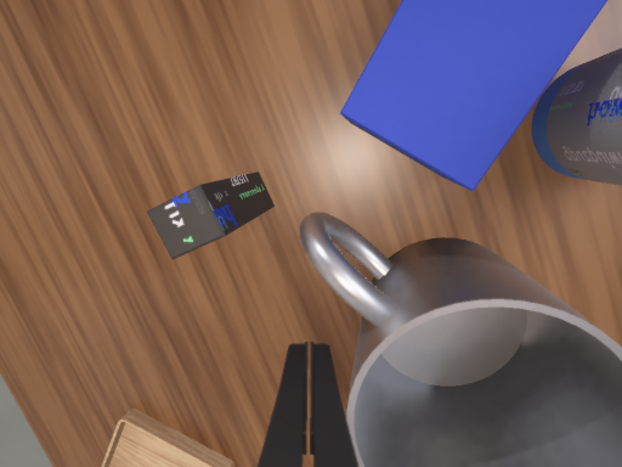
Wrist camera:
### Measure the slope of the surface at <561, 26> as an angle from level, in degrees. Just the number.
0

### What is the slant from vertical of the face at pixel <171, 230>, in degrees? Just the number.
90

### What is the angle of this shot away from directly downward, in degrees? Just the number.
16

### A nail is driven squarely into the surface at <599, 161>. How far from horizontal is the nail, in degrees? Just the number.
0

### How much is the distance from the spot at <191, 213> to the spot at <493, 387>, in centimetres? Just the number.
15.3

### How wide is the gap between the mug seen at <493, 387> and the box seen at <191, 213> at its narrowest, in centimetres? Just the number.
2.2

